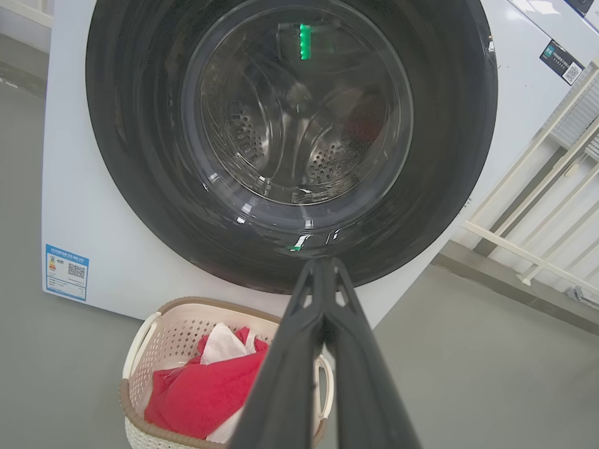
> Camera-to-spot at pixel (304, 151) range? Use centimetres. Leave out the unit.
46
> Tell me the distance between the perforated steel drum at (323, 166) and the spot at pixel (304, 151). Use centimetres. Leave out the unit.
4
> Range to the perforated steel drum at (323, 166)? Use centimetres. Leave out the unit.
46
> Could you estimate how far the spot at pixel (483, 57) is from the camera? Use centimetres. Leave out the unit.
31
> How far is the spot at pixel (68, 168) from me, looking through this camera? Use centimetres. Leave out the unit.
44
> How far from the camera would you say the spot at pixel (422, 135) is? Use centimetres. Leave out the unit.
39
